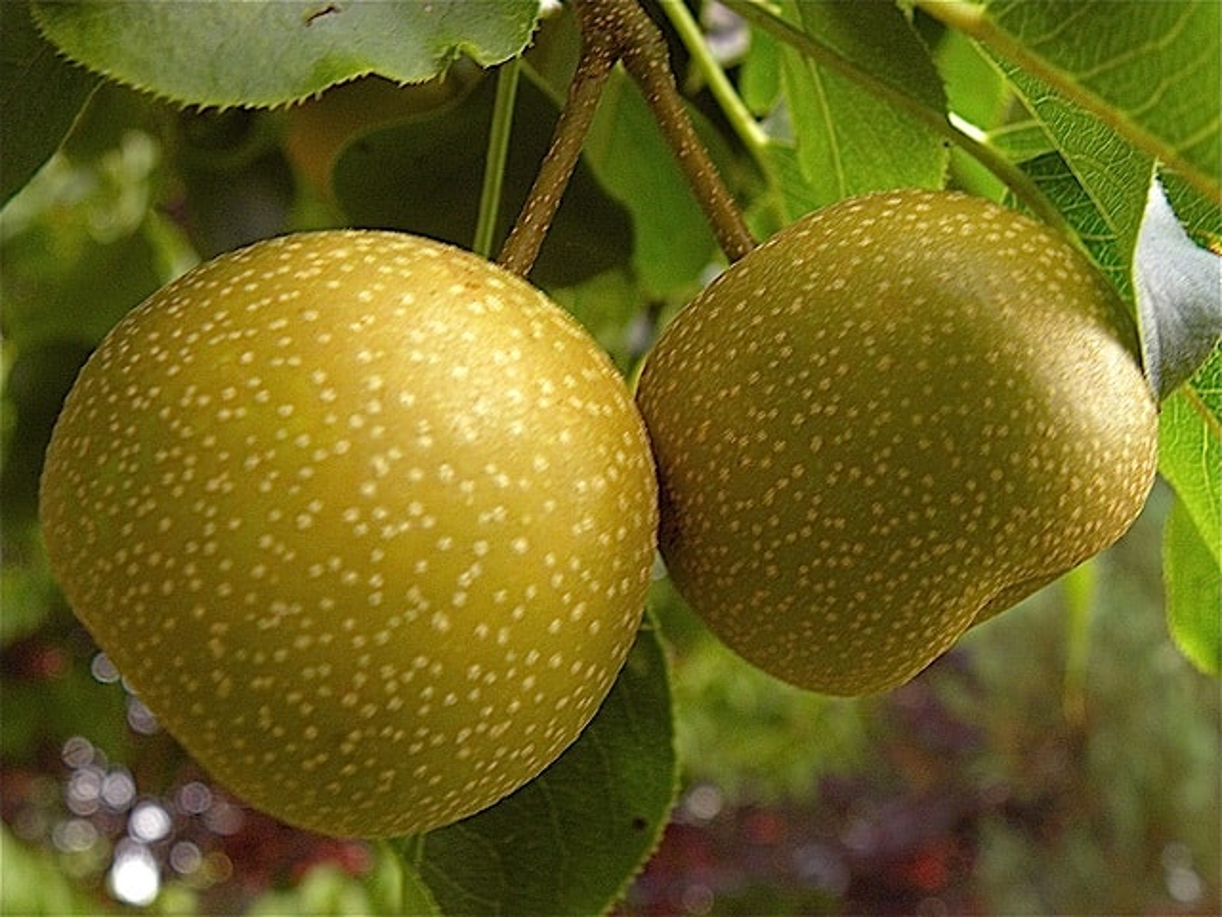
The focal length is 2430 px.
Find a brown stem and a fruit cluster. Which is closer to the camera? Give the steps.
Brown stem: pixel (560, 153), depth ≈ 33.4 cm
Fruit cluster: pixel (516, 497), depth ≈ 29.0 cm
Comparison: 29.0 < 33.4
Answer: fruit cluster
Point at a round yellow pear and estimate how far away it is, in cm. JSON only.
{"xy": [358, 524], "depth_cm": 28.4}
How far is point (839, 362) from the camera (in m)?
0.308
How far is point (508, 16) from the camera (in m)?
0.309
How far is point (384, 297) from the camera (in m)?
0.297
